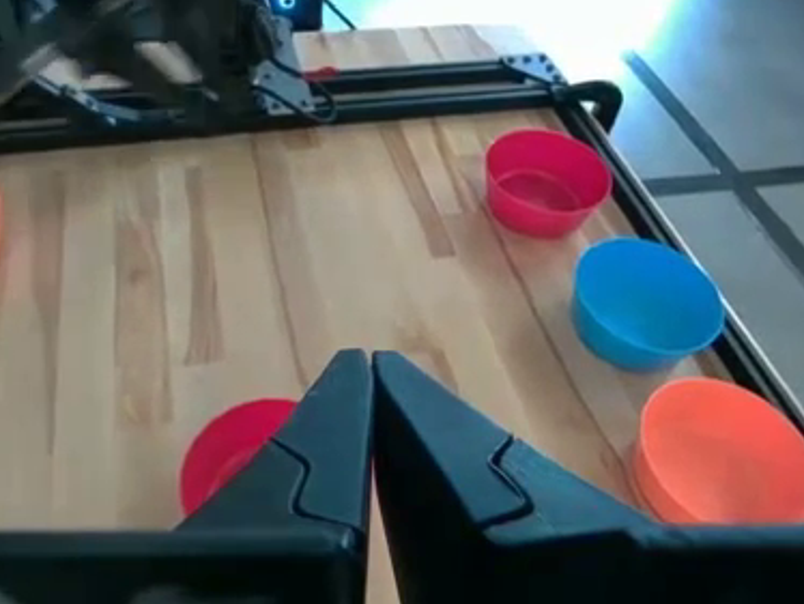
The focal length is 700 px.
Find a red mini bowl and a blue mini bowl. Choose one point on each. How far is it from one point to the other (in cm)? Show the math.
Red mini bowl: pixel (549, 179), depth: about 71.0 cm
Blue mini bowl: pixel (645, 304), depth: about 60.3 cm
Offset in the image plane: about 13.1 cm
Depth offset = 71.0 - 60.3 = 10.7 cm
Straight-line distance = sqrt(offset in the image plane^2 + depth offset^2) = sqrt(13.1^2 + 10.7^2) = 16.9 cm
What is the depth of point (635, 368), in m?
0.566
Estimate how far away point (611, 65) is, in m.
2.531
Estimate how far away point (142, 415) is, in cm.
52.5
